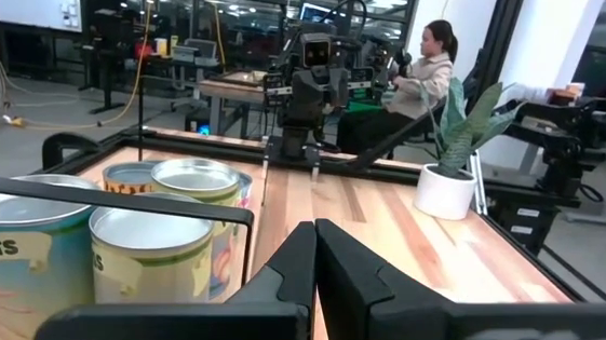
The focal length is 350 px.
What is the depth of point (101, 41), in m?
3.910
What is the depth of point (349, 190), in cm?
67.6
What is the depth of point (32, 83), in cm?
486.0
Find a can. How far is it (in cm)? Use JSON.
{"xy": [151, 246], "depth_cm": 17.7}
